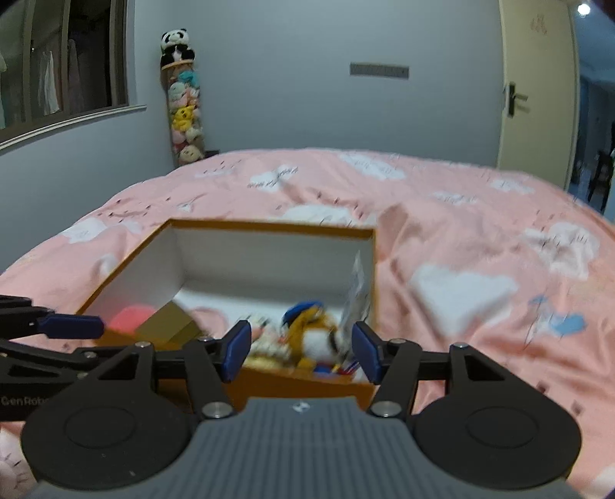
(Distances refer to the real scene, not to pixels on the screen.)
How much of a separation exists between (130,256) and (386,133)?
2.024 metres

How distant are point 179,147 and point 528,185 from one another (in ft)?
7.576

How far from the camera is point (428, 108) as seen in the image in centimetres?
175.1

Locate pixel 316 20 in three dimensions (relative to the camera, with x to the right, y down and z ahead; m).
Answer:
(0.100, -1.743, 1.568)

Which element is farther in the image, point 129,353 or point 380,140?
point 380,140

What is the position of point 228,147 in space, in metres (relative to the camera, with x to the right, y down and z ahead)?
(-0.602, -0.912, 2.182)

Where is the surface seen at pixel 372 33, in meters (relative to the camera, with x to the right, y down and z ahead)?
(0.502, -1.621, 1.557)

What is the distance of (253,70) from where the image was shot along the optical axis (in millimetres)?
1831

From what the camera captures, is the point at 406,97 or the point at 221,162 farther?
the point at 406,97

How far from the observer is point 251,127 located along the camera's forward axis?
2073 mm

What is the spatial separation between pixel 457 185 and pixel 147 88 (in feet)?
6.942

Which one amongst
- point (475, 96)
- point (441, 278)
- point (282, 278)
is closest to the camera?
point (441, 278)

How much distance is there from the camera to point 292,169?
33.66 inches

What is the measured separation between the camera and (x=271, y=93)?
1.914 meters

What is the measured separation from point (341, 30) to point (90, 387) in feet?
7.560

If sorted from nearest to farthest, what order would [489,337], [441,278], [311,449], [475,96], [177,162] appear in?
[311,449], [489,337], [441,278], [475,96], [177,162]

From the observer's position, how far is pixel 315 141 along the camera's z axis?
2.048m

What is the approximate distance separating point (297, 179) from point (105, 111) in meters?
1.520

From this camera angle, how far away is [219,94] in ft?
6.431

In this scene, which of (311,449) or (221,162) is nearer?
(311,449)

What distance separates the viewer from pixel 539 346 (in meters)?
0.198

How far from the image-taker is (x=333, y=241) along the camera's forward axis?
0.363 m

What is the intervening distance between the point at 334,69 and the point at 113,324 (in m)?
2.118
